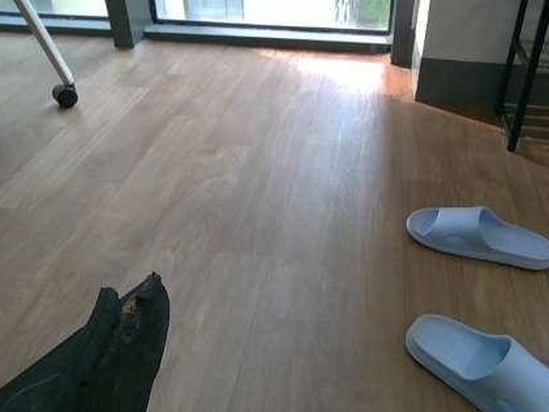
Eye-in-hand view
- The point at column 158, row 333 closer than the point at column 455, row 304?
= Yes
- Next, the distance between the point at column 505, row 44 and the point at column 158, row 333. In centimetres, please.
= 128.1
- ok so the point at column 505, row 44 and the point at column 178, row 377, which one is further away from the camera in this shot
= point at column 505, row 44
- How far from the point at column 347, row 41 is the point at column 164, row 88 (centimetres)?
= 59.8
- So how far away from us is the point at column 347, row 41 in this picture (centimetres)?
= 163.2
